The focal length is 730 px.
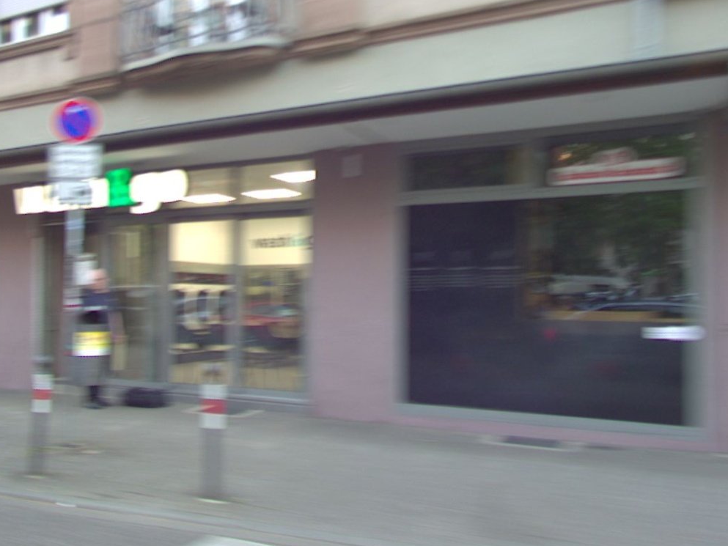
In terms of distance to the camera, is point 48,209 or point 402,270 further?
point 48,209

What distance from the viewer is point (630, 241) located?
530 inches

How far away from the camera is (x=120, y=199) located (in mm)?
8693

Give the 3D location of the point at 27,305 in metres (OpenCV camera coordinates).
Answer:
(-4.86, 0.46, 10.03)

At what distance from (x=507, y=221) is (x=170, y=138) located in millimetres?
3669

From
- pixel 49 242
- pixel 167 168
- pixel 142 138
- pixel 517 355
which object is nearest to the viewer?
pixel 517 355

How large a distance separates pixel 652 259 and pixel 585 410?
689 cm

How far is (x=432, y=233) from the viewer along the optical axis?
7.80 m

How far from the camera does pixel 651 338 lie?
23.0 feet

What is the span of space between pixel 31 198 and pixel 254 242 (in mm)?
5554

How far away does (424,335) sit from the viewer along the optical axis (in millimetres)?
7809

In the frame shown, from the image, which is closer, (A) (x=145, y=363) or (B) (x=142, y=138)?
(B) (x=142, y=138)

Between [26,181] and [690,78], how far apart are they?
8.30 m

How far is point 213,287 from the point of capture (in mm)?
13692

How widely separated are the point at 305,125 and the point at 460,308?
2.40m

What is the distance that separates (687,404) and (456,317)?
2162 millimetres

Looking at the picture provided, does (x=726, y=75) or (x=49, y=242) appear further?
(x=49, y=242)

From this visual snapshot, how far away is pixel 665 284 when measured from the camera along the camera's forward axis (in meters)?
13.3

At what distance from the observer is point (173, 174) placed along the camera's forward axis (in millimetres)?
8505

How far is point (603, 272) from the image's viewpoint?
1366 centimetres

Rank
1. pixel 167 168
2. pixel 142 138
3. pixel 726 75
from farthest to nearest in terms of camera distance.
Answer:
pixel 167 168 → pixel 142 138 → pixel 726 75

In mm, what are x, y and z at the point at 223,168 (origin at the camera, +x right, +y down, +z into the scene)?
(-1846, -1329, 9455)

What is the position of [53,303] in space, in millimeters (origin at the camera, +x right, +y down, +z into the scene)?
(-4493, 427, 10136)
